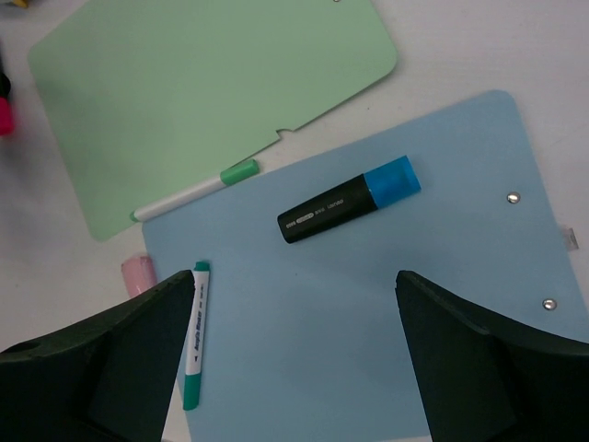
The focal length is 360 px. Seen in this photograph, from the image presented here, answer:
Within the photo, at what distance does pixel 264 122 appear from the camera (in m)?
0.292

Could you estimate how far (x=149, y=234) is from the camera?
0.320 metres

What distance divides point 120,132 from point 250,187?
0.142 metres

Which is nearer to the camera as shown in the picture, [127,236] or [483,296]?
[483,296]

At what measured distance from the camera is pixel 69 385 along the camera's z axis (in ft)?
0.223

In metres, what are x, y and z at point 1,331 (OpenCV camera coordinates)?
(-0.303, 0.109, 0.364)

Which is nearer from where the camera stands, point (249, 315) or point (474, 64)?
point (474, 64)

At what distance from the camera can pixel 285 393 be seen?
0.922 ft

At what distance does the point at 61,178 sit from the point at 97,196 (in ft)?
0.159

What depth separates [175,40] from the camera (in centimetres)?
31.7

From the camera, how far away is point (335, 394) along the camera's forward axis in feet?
0.888

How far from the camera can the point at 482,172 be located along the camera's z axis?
9.70 inches

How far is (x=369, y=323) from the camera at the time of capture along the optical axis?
0.265m

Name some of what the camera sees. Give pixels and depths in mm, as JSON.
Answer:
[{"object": "white pen", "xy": [198, 189], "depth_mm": 301}, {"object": "blue highlighter", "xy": [350, 200], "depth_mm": 254}, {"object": "small pink block", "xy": [138, 273], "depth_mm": 310}]

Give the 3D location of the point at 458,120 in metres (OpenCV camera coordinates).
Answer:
(0.112, -0.072, 0.251)

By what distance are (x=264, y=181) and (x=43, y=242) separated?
238 millimetres

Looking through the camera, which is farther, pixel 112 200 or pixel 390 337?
pixel 112 200
